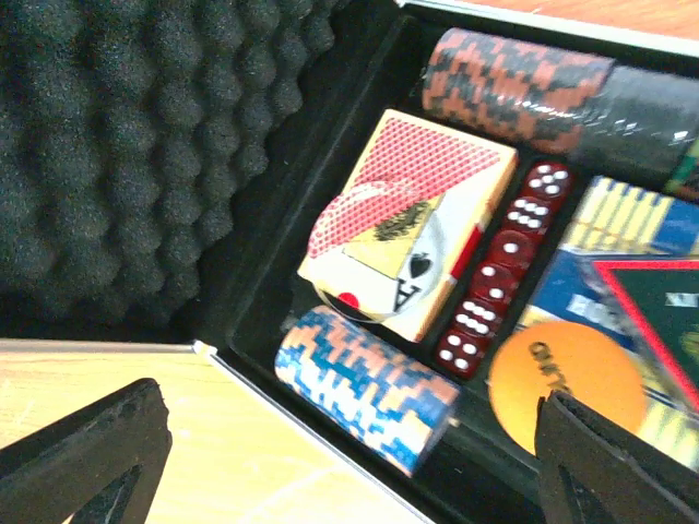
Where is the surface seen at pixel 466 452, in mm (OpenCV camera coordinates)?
(49, 81, 178)

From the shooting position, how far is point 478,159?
180 mm

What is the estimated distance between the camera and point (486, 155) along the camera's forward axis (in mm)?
179

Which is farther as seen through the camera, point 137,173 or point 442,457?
point 442,457

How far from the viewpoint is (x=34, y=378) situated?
11.67 inches

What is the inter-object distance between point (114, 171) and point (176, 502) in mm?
184

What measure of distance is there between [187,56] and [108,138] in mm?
39

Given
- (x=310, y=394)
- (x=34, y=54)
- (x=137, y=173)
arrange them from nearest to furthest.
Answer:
(x=34, y=54) < (x=137, y=173) < (x=310, y=394)

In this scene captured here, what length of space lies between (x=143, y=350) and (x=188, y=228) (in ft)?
0.18

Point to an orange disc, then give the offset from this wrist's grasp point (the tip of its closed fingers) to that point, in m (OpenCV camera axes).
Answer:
(557, 378), offset (0.071, 0.008, 0.052)

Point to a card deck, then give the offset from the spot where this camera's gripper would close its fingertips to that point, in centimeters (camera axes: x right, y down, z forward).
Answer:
(421, 235), offset (2.9, -4.3, 8.3)

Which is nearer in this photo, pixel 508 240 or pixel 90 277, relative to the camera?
pixel 90 277

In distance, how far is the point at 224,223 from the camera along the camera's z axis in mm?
201

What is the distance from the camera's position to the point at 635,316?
138mm

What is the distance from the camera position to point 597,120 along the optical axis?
0.511 feet

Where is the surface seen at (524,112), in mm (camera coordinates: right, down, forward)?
(70, -58, 169)

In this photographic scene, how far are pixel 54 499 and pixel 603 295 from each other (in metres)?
0.16

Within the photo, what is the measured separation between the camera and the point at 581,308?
0.15 metres

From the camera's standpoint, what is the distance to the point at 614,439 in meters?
0.07
